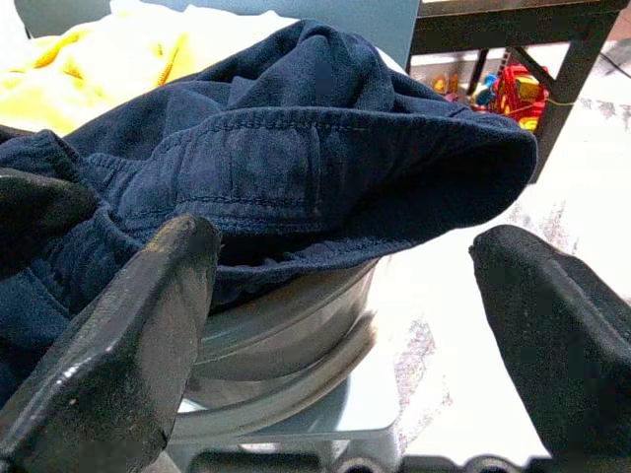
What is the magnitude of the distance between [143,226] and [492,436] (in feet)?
2.292

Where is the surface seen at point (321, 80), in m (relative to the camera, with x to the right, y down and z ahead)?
(0.002, -0.065, 0.168)

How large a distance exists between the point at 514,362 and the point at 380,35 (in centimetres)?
38.5

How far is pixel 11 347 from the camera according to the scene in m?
0.154

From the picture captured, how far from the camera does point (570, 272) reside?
7.2cm

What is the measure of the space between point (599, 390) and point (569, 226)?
1000mm

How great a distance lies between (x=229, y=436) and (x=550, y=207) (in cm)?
92.0

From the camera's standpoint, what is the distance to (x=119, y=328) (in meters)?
0.060

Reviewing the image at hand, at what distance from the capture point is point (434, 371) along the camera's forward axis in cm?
72.4

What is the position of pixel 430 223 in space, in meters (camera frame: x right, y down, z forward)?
(0.047, -0.004, 0.166)

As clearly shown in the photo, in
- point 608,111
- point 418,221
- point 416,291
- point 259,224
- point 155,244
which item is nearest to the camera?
point 155,244

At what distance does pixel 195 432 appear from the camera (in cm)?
27.9

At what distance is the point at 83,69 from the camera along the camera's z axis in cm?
25.2

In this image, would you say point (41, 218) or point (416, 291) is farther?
point (416, 291)

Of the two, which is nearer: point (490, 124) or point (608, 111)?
point (490, 124)

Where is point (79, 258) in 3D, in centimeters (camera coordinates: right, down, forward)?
(-9.4, 1.0, 15.6)

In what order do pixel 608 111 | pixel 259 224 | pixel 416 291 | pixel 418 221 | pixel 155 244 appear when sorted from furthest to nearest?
1. pixel 608 111
2. pixel 416 291
3. pixel 418 221
4. pixel 259 224
5. pixel 155 244

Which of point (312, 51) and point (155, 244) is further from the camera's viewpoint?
point (312, 51)

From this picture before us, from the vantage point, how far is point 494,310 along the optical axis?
0.095 meters

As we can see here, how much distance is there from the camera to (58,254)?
0.160 metres

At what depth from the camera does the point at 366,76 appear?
6.93 inches

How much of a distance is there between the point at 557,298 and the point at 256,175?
101 mm

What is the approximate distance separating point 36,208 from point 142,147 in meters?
0.051
